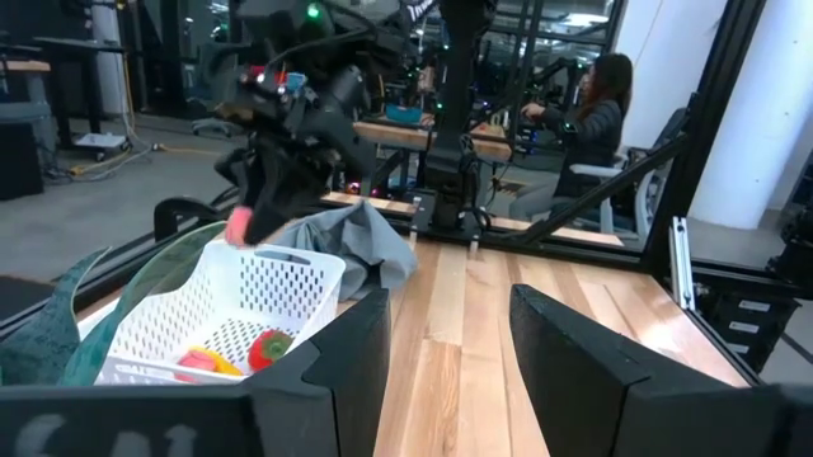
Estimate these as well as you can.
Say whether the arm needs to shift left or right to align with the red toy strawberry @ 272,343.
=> left
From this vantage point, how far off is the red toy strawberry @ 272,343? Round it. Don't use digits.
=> thirty-seven centimetres
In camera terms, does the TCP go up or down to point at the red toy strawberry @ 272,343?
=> down
